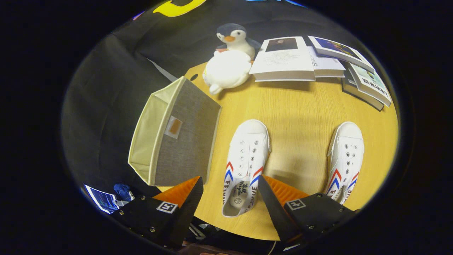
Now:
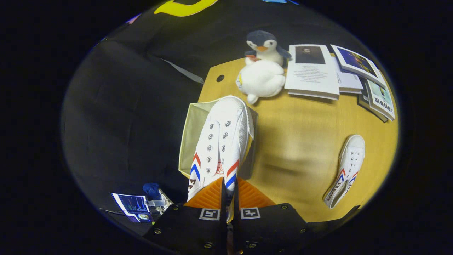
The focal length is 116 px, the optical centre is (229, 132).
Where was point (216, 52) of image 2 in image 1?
[196, 53]
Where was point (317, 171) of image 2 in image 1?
[299, 176]
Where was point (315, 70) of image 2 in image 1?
[285, 54]
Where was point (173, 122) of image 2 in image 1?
hidden
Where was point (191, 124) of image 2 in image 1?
[148, 115]
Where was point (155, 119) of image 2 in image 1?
[130, 118]
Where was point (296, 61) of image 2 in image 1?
[267, 50]
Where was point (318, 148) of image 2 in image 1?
[295, 145]
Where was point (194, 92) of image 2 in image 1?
hidden
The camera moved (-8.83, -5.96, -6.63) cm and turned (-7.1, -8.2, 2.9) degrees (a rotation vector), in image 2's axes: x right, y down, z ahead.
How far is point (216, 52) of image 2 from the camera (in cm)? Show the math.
Same point in image 1: (196, 53)
Lens distortion: too large to triangulate
Depth by eye ≈ 58.3 cm
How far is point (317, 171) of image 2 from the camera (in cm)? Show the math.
Same point in image 1: (299, 176)
Lens distortion: too large to triangulate
Depth by eye ≈ 25.6 cm
